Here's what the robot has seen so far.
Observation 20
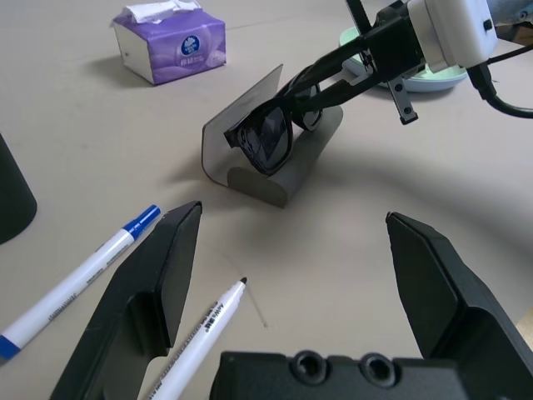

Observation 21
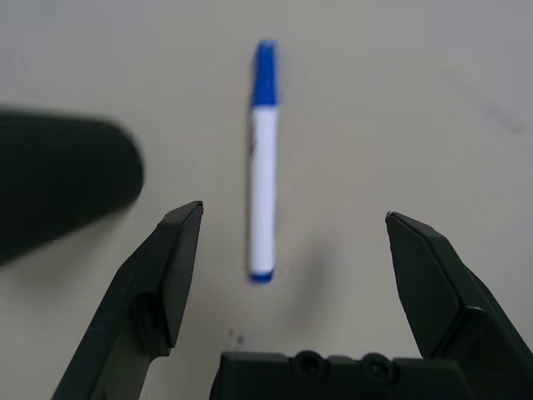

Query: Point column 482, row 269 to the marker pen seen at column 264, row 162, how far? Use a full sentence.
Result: The real-world distance between point column 482, row 269 and the marker pen seen at column 264, row 162 is approximately 5.3 inches.
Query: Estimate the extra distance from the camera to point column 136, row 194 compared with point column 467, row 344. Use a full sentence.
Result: Seen from the camera, point column 136, row 194 lies further off than point column 467, row 344 by about 5.0 inches.
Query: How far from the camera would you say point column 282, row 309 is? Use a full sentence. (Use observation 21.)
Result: Point column 282, row 309 sits 8.4 inches from the camera.
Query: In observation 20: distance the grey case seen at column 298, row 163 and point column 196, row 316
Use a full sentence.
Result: Point column 196, row 316 lies at a distance from the grey case seen at column 298, row 163 of about 6.1 inches.
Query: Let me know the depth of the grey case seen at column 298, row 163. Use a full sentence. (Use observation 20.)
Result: The estimated depth of the grey case seen at column 298, row 163 from the camera is 11.7 inches.
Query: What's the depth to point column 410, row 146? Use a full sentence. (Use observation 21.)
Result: The scene depth at point column 410, row 146 is 6.8 inches.
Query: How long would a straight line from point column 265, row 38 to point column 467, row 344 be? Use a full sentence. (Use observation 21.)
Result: A string stretched from point column 265, row 38 to point column 467, row 344 would measure 6.6 inches.
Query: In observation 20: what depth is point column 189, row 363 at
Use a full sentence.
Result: The distance between the lens and point column 189, row 363 is 7.3 inches.
